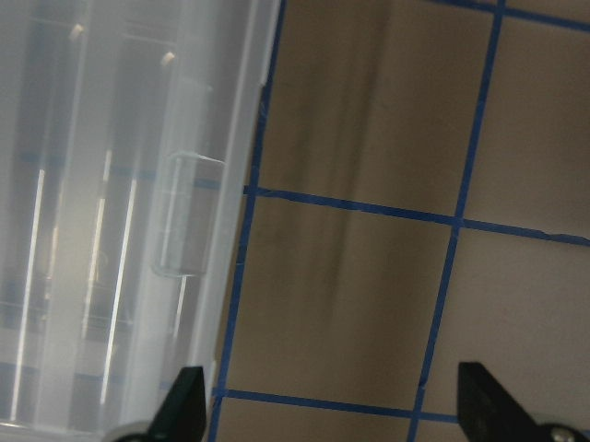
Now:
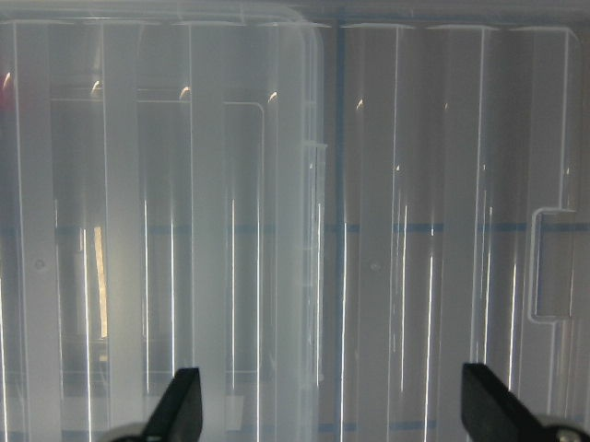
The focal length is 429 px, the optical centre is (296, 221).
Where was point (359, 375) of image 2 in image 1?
[253, 343]
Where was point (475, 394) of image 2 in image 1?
on the gripper
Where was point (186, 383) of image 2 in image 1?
on the gripper
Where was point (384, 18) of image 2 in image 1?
out of view
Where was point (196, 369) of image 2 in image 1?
on the gripper
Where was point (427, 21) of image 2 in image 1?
out of view
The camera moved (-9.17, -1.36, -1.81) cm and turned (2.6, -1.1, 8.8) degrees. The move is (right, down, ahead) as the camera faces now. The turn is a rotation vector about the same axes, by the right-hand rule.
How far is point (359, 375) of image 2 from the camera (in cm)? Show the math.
In image 1: (253, 343)
Lens distortion: small
Without the rotation = (253, 343) rotated by (-2.6, 1.1, -8.8) degrees = (282, 369)
Shift in x = 282 − 359 = -77 px
Pixels from centre = 282 − 296 = -14 px
Depth = (focal length × move right − pixels from centre × move ahead) / shift = (429 × (-9.17) − (-14) × (-1.81)) / (-77) = (-3933.93 − 25.34) / (-77) = -3959.27 / (-77) = 51.4 cm
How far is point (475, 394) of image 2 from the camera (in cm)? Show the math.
In image 1: it moves with the camera, so can't triangulate
Depth ≈ 13.4 cm
